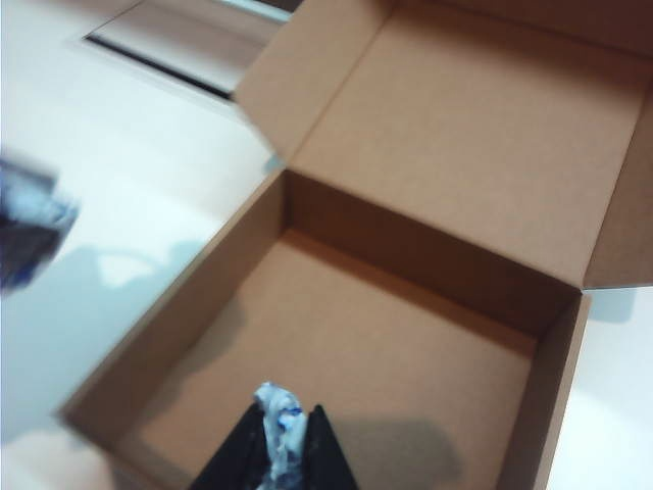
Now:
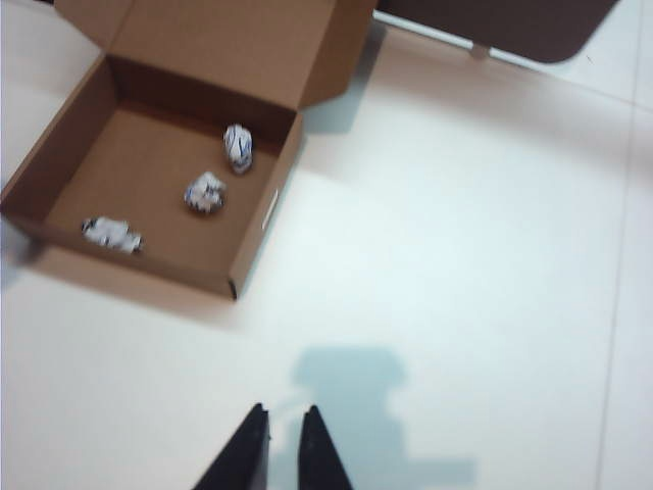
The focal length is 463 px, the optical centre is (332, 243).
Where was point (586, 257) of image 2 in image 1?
out of view
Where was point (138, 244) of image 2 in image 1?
out of view
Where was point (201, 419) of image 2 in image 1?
out of view
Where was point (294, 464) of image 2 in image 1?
out of view
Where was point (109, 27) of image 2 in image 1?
[296, 131]
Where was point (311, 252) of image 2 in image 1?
out of view
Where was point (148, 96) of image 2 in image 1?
[324, 229]
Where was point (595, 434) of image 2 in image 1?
out of view
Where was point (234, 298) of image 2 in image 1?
out of view
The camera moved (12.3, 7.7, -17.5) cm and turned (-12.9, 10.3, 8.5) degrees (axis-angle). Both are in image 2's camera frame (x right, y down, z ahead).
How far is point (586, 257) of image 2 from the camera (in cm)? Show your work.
Match in image 1: out of view, so can't triangulate
Estimated depth ≈ 48.0 cm
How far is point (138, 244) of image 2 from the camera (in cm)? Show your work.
Match in image 1: out of view, so can't triangulate
Estimated depth ≈ 42.9 cm
